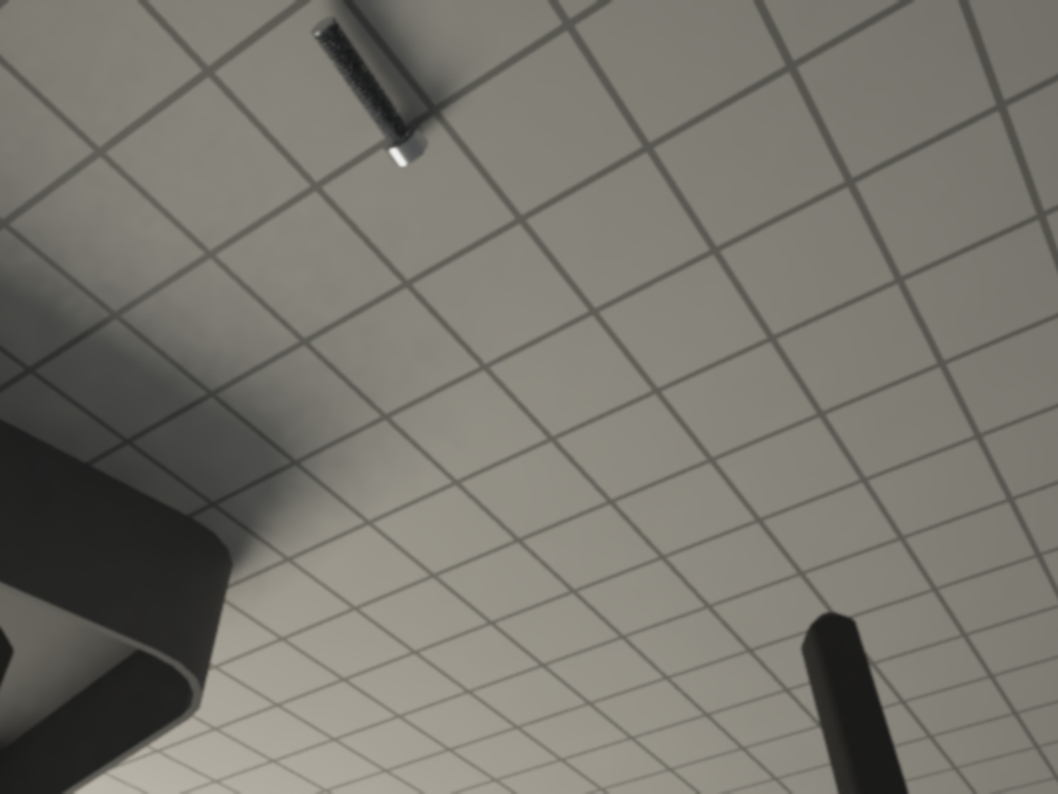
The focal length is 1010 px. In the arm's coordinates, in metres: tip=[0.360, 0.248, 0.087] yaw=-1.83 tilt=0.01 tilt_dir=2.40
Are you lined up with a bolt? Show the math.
Bolt: at (371, 95)
Going straight down, the gripper lands at: (447, 100)
Offset right in the picture: about -0.016 m
Offset up in the picture: about 0.005 m
Picture right, in the arm's axes = (cos(yaw), sin(yaw)) = (cos(-1.83), sin(-1.83)) = (-0.256, -0.967)
Picture up, in the arm's axes = (-sin(yaw), cos(yaw)) = (0.967, -0.256)
Move = offset right * picture right + offset up * picture up = -0.016 * (-0.256, -0.967) + 0.005 * (0.967, -0.256) = (0.009, 0.014) m
Target = tip + move = (0.360, 0.248) + (0.009, 0.014) = (0.369, 0.262) m
Distance to move = sqrt(0.009^2 + 0.014^2) = 0.017 m
Lined up (within 0.02 m)? 0.017 < 0.02, so yes
